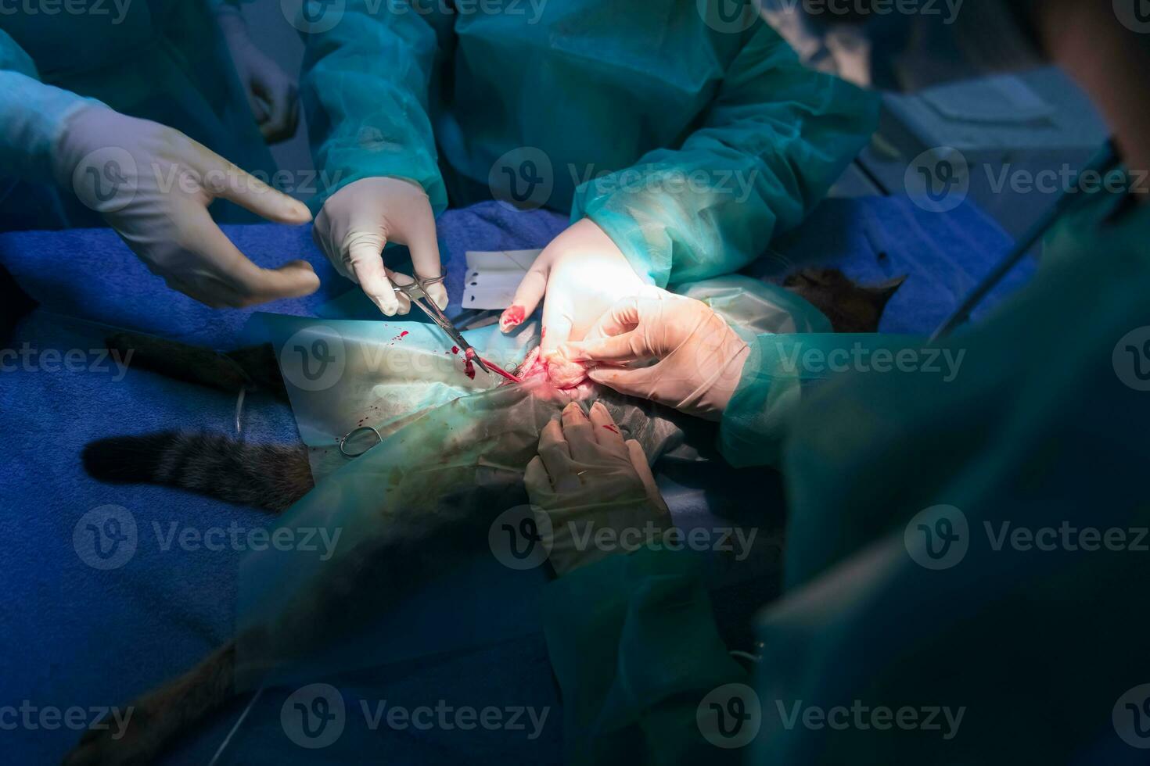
Looking through the camera, the metal hemostat forceps @ column 438, row 316 is about 51.8 centimeters away.
